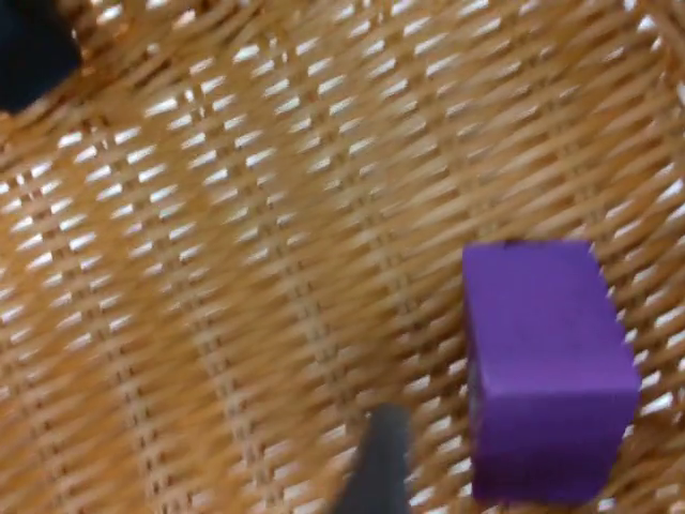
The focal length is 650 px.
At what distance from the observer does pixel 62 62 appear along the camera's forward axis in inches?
5.77

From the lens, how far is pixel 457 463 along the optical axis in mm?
154

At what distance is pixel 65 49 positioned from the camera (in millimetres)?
146

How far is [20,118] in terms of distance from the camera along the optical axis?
0.163 m

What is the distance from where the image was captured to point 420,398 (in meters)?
0.156

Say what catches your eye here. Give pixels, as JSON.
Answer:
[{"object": "purple block", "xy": [546, 369]}]
